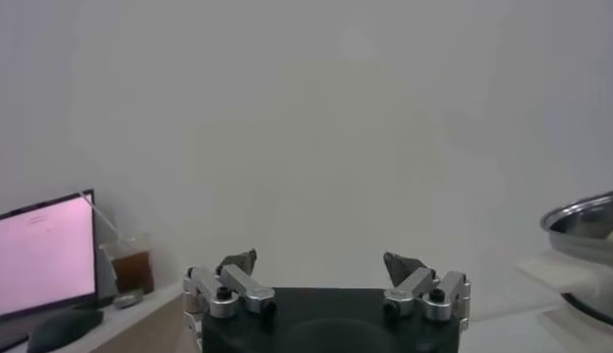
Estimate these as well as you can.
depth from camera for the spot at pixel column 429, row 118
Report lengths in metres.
0.630 m.

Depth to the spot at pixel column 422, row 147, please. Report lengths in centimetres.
63.3 cm.

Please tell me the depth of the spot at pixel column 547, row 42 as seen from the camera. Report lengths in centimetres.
59.4 cm.

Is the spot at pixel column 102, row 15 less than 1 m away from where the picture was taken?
Yes.

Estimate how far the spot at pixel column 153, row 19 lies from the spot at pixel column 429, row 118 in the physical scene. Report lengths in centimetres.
63.4 cm.

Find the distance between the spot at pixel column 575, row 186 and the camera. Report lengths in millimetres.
589 mm.

